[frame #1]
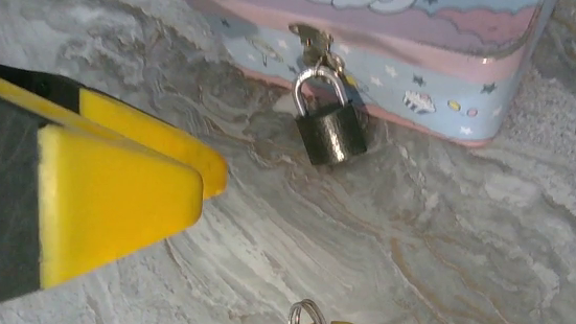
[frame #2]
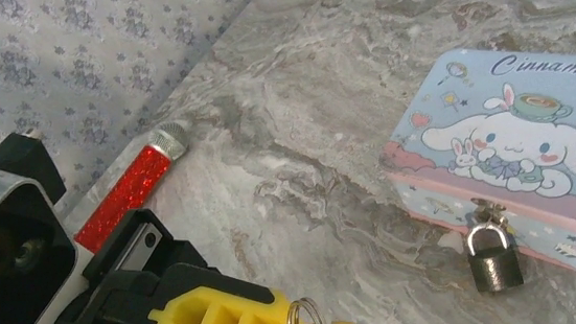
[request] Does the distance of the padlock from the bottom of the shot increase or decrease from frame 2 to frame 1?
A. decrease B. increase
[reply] B.
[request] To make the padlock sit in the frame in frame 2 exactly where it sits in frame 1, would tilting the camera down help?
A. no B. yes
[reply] B.
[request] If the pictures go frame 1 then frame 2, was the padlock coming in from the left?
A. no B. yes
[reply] B.
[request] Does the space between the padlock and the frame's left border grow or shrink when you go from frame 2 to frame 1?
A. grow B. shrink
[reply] B.
